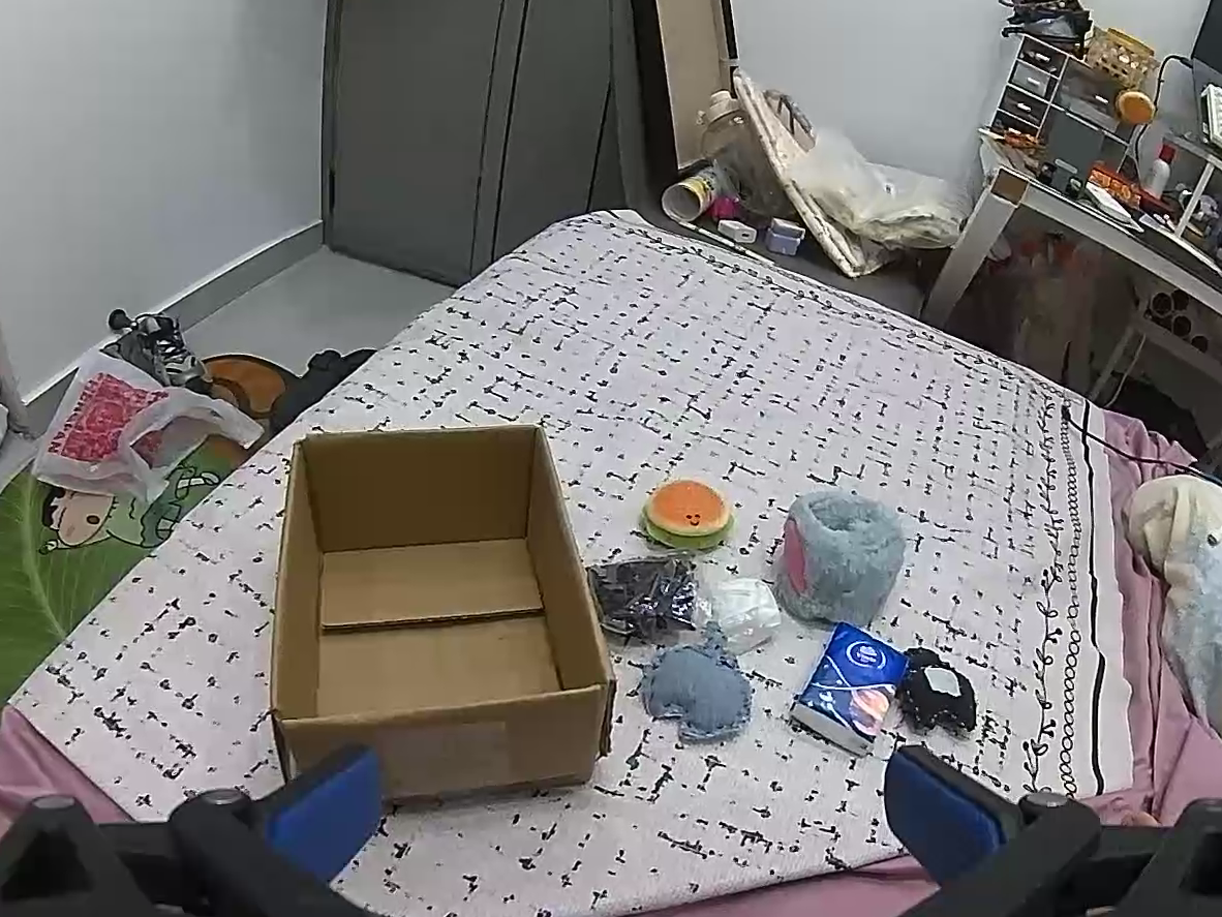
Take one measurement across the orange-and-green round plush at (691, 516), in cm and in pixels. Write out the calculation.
Physical size ≈ 5.7 cm
Opposite edges: (649, 498), (727, 533)
Size in pixels = √((727 − 649)² + (533 − 498)²) = 85 px
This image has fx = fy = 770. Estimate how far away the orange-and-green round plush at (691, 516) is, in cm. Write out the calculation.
Distance = focal length × physical size / size in pixels = 770 × 5.7 / 85 = 51.6 cm
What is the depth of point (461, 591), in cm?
45.8
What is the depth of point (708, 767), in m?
0.406
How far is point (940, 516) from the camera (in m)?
0.571
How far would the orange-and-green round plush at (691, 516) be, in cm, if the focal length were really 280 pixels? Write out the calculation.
Distance = focal length × physical size / size in pixels = 280 × 5.7 / 85 = 18.8 cm
